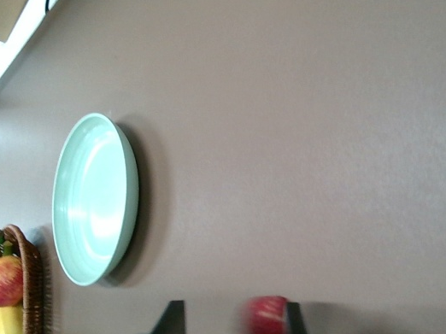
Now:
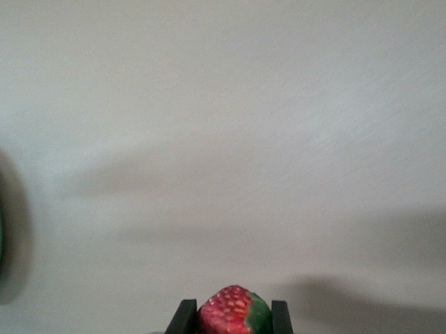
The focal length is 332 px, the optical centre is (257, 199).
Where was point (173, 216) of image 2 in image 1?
[369, 140]
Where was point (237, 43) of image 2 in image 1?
out of view
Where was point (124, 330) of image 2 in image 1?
hidden
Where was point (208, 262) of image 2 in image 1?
[426, 190]
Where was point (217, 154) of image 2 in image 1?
[442, 44]
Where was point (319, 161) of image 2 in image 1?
out of view
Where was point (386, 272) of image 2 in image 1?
out of view
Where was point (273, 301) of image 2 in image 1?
on the gripper
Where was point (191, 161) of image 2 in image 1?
[399, 65]
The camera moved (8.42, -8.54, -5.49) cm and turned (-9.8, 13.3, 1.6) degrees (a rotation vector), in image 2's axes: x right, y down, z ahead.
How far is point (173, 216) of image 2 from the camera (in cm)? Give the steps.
In image 1: (369, 140)
Lens distortion: small
Without the rotation = (369, 140) rotated by (9.8, -13.3, -1.6) degrees = (289, 81)
Parallax in y = 81 − 216 = -135 px
Pixels from centre = 81 − 199 = -118 px
Depth = (focal length × move down − pixels from centre × move ahead) / parallax = (332 × (-8.54) − (-118) × (-5.49)) / (-135) = (-2835.28 − 647.82) / (-135) = -3483.1 / (-135) = 25.8 cm
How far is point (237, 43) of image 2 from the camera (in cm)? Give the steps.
In image 1: out of view, so can't triangulate
Depth ≈ 21.9 cm
